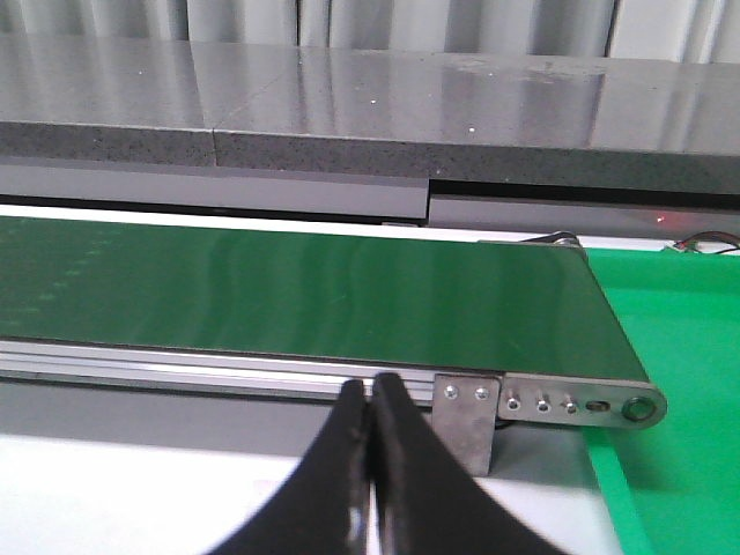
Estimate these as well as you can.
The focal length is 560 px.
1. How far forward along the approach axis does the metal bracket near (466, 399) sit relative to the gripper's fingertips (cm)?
14.9 centimeters.
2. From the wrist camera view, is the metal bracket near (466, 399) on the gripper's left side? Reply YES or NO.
NO.
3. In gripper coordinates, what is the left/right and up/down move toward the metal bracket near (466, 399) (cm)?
4.9 centimeters to the right; 9.5 centimeters down.
